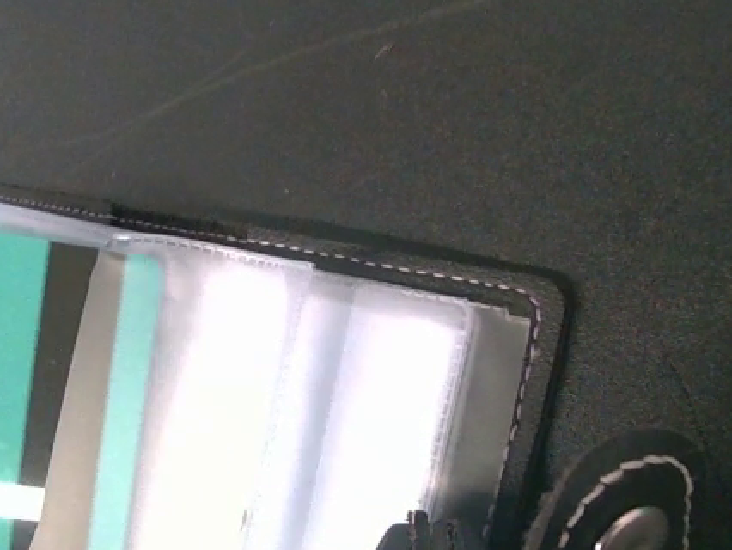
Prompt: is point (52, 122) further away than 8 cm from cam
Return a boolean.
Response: True

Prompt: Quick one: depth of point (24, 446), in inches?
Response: 4.5 in.

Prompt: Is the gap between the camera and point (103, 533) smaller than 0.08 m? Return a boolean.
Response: False

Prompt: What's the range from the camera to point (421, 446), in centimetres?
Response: 9.8 cm.

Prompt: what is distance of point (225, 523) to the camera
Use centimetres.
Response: 10.8 cm.

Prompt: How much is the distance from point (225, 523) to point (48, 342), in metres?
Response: 0.042 m.

